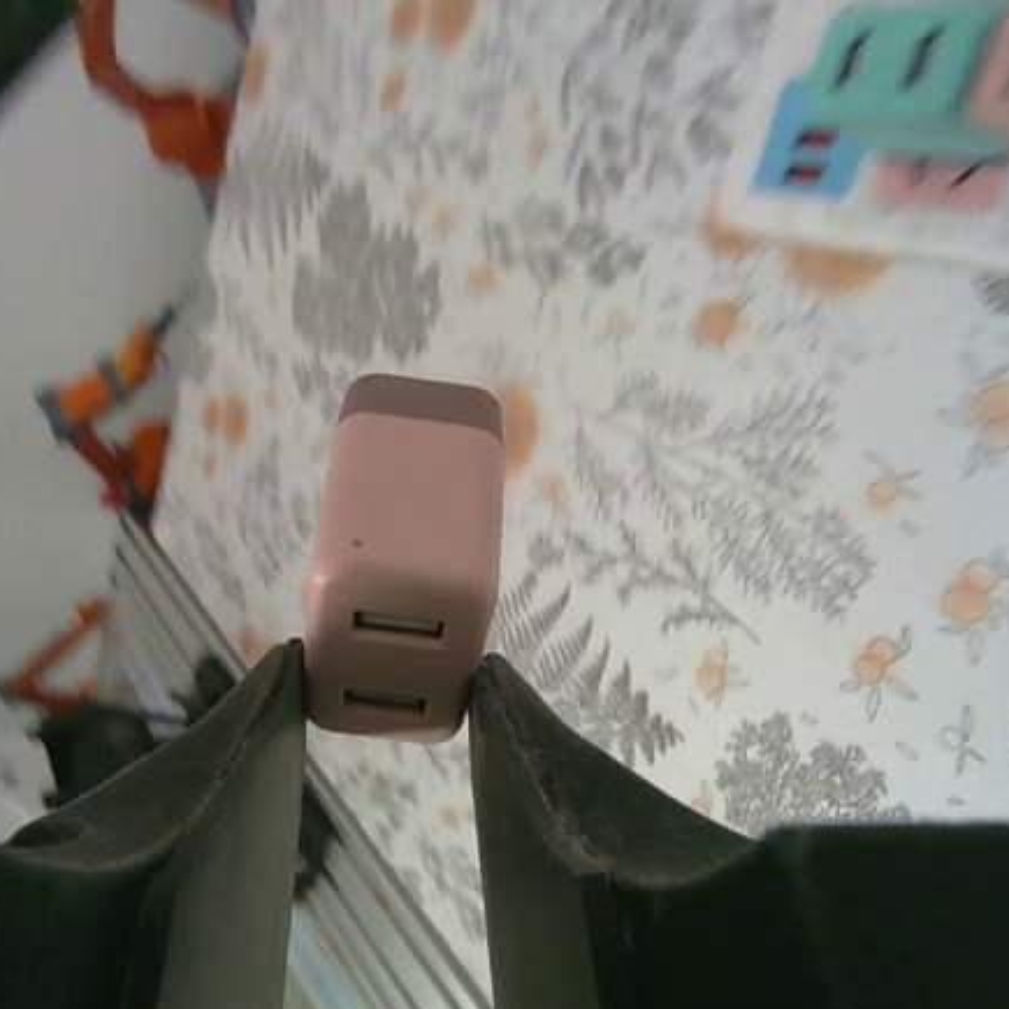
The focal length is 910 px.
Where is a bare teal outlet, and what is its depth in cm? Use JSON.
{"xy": [891, 80], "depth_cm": 21.8}
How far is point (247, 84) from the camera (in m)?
0.639
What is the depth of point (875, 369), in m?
0.297
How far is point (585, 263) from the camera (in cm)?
39.5
